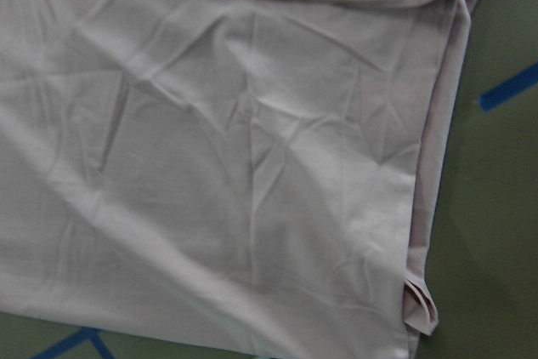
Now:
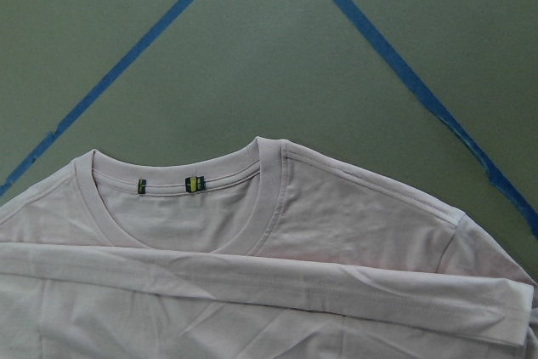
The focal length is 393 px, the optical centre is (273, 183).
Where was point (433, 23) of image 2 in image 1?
out of view
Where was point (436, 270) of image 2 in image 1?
out of view
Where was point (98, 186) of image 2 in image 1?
out of view
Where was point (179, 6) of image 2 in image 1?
out of view
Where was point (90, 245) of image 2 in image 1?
out of view
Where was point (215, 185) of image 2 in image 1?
out of view
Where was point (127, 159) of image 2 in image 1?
out of view
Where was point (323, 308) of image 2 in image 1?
out of view
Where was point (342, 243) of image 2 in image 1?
out of view
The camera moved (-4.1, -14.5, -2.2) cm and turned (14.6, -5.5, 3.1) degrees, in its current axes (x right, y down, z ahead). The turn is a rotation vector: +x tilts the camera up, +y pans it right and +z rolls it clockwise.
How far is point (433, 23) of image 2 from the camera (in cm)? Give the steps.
Match in image 1: out of view, so can't triangulate
Depth by eye: about 26.9 cm
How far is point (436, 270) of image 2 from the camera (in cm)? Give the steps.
Match in image 1: out of view, so can't triangulate
Depth by eye: about 26.5 cm
